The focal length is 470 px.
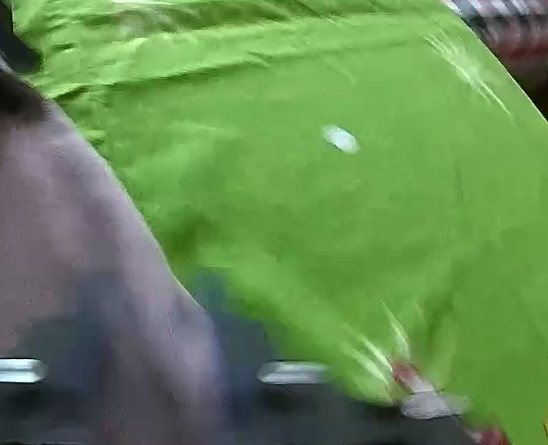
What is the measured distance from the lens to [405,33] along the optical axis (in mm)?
268

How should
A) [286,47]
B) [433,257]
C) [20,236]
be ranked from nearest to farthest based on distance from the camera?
[20,236] → [433,257] → [286,47]

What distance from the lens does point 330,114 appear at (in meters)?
0.213

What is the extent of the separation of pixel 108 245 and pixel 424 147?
156mm

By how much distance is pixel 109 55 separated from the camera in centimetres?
19.3

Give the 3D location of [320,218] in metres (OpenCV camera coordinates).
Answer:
(0.018, -0.001, 0.184)

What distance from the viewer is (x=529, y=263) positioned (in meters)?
0.205

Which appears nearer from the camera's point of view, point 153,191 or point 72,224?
point 72,224

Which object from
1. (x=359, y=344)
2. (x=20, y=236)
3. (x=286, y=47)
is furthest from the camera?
(x=286, y=47)

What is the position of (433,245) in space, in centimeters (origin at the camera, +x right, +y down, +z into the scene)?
(6.9, 1.1, 19.3)

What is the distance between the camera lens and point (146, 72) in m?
0.195

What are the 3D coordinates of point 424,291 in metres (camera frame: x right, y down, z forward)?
(0.062, 0.028, 0.180)

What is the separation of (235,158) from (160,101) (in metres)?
0.041

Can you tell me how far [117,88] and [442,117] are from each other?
6.54 inches

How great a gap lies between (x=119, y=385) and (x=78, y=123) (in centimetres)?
10.7

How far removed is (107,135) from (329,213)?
9.4 centimetres

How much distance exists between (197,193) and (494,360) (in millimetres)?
142

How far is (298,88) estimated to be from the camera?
0.708 feet

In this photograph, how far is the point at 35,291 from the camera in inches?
4.99

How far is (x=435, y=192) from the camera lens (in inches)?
8.16

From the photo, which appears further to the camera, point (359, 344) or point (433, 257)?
point (433, 257)

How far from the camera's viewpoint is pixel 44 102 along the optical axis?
0.156 meters

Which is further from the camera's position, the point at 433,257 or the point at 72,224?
the point at 433,257
